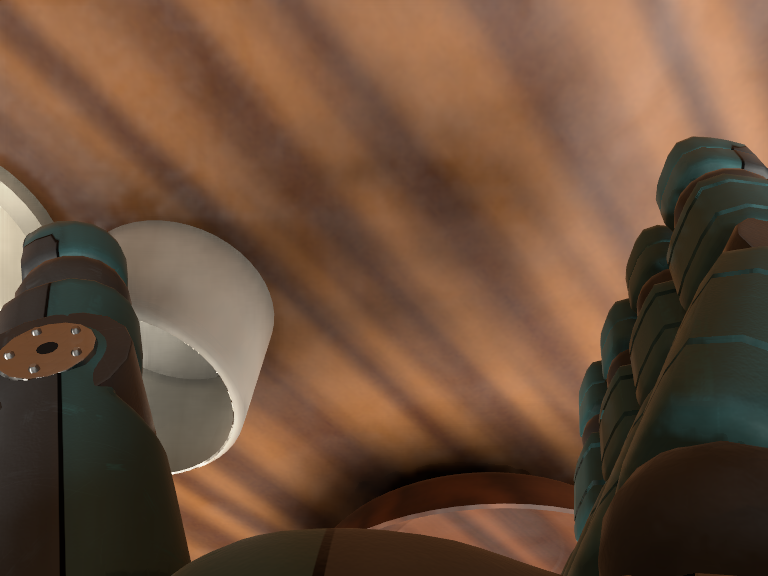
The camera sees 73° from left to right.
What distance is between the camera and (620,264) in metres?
0.25

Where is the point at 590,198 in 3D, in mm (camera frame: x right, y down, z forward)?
(94, -41, 235)

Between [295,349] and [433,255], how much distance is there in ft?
0.31

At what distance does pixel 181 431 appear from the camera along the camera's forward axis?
0.26 meters

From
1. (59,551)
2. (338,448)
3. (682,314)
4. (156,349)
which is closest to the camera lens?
(59,551)

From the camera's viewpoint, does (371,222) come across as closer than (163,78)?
No

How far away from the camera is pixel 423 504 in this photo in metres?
0.28

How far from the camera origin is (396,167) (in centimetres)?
22.8

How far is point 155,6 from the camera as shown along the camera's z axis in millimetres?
196

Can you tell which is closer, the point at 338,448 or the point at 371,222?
the point at 371,222

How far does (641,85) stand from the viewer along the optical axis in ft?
0.69

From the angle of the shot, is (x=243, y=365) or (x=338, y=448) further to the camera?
(x=338, y=448)

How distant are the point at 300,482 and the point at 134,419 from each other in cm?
26.6

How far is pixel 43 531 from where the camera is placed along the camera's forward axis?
0.08 metres

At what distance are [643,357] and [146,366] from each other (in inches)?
10.10

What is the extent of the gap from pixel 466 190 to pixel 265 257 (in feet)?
0.33

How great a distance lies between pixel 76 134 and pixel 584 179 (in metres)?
0.22

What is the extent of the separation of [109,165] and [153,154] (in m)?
0.02

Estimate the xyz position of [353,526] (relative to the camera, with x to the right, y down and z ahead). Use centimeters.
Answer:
(-1.7, 13.6, 29.6)

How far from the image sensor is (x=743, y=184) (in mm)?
111

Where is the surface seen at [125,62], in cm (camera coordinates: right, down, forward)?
(-10.3, -9.0, 20.6)

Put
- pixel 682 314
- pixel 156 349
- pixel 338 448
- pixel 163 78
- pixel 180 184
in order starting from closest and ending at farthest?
pixel 682 314 → pixel 163 78 → pixel 180 184 → pixel 156 349 → pixel 338 448

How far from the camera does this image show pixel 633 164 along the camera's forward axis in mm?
227
